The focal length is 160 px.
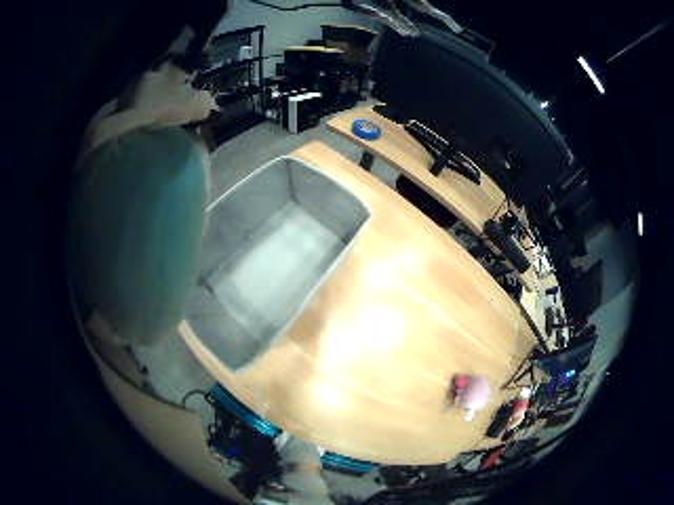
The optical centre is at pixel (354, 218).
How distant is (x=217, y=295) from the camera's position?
28.5cm

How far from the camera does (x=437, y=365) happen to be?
1.038 feet

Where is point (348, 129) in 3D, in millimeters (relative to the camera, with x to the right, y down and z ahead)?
(-11, -427, 579)

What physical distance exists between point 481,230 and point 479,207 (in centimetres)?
12.6

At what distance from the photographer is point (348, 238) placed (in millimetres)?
389

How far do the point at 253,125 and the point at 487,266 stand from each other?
128.47 inches

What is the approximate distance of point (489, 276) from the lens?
1.587 ft

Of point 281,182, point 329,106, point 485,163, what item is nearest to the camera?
point 281,182

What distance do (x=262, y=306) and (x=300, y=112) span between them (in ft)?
7.100

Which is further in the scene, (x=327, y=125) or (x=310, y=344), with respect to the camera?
(x=327, y=125)

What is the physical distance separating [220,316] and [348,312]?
0.917 ft

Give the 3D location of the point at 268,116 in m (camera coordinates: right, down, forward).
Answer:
(-1.245, -1.756, 1.870)

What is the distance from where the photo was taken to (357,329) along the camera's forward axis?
1.095 ft

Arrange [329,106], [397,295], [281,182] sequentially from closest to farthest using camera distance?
[281,182]
[397,295]
[329,106]

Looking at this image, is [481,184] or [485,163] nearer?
[485,163]

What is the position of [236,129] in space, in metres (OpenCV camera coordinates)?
(-1.608, -1.464, 1.657)

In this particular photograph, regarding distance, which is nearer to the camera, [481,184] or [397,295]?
[397,295]

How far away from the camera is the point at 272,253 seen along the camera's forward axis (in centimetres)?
36.0

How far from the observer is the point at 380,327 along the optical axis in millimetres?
345

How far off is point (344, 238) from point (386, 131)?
22.23 inches

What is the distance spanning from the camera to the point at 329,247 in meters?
0.397

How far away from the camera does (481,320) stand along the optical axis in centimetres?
39.7

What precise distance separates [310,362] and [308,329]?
78 millimetres
